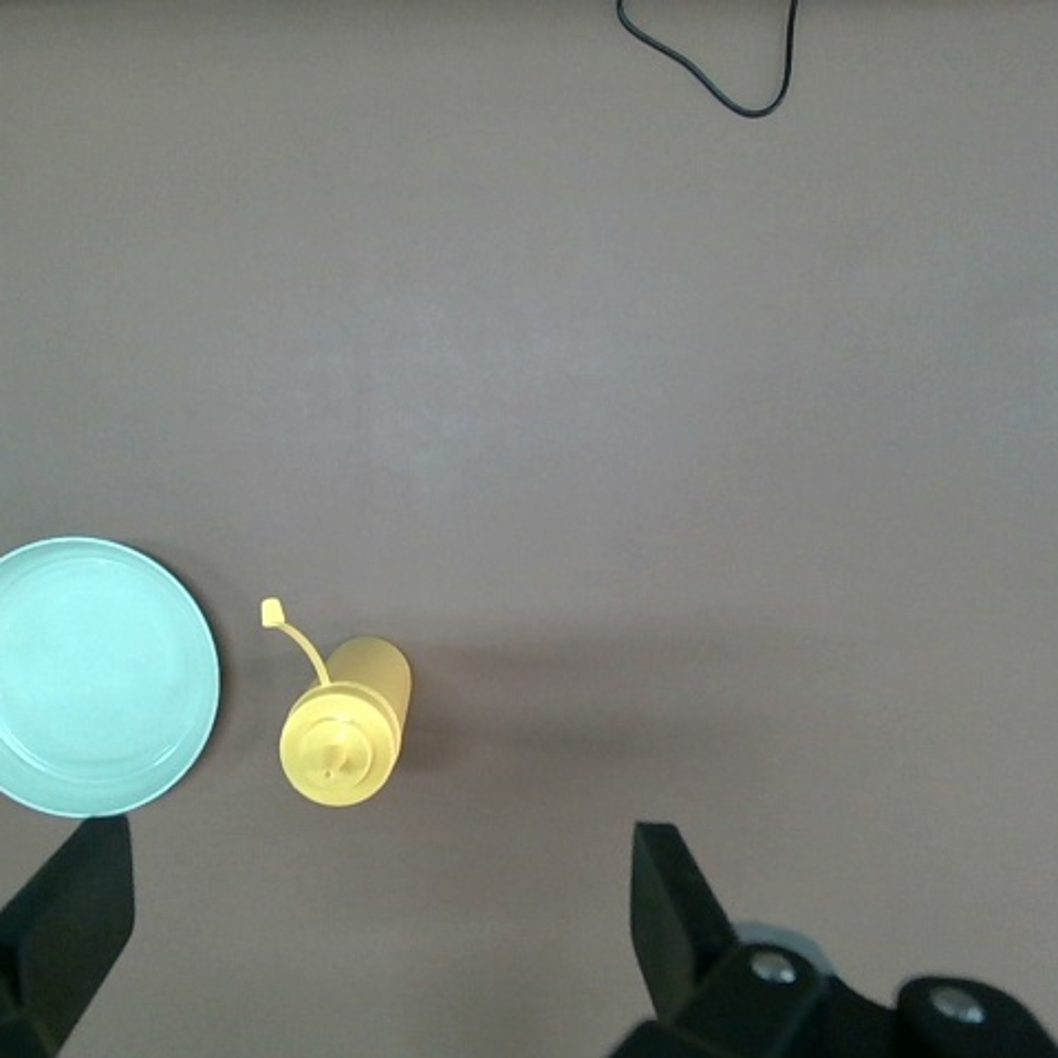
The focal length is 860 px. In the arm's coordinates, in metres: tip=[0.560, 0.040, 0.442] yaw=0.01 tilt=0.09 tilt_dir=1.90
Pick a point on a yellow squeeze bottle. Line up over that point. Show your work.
Yellow squeeze bottle: at (340, 743)
Where the gripper would land: (444, 598)
Gap right in the picture ≈ -0.051 m
Gap up in the picture ≈ -0.056 m
Picture right, in the arm's axes = (cos(yaw), sin(yaw)) = (cos(0.01), sin(0.01)) = (1.000, 0.010)
Picture up, in the arm's axes = (-sin(yaw), cos(yaw)) = (-0.010, 1.000)
Move = gap right · picture right + gap up · picture up = -0.051 · (1.000, 0.010) + (-0.056) · (-0.010, 1.000) = (-0.050, -0.057) m
Target = tip + move = (0.560, 0.040) + (-0.050, -0.057) = (0.510, -0.017) m
Distance to move = √((-0.050)² + (-0.057)²) = 0.076 m
Lined up to begin with (within 0.02 m)? 0.076 ≥ 0.02, so no
